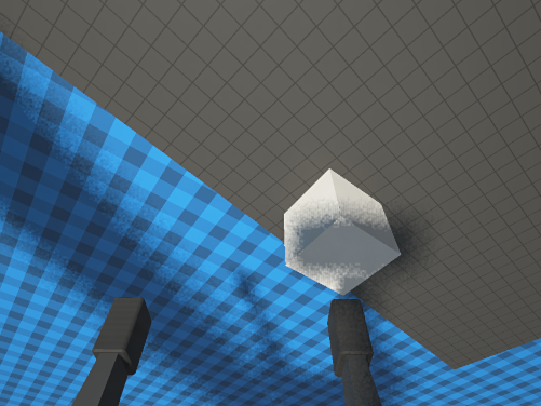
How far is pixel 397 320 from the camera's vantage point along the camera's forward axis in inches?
9.97

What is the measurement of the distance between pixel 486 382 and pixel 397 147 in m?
0.274

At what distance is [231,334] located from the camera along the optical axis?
0.268 metres

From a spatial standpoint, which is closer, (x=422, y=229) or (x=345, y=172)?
(x=345, y=172)

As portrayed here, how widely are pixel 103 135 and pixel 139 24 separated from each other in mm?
56

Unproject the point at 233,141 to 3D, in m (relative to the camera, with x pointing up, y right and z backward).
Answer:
(0.029, -0.018, -0.166)

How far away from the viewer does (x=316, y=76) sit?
14.6 cm

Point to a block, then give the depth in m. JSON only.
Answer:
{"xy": [337, 234], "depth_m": 0.151}

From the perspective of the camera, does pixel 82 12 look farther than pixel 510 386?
No

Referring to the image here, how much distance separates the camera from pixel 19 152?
0.563ft

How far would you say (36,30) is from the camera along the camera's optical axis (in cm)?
13.6

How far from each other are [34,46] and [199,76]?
0.067 metres

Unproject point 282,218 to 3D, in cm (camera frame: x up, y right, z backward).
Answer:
(-0.9, 0.7, -19.5)

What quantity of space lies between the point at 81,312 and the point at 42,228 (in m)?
0.083

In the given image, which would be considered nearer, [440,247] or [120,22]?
[120,22]

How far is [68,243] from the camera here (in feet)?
0.688

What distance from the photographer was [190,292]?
0.778ft

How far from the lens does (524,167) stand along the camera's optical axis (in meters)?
0.173
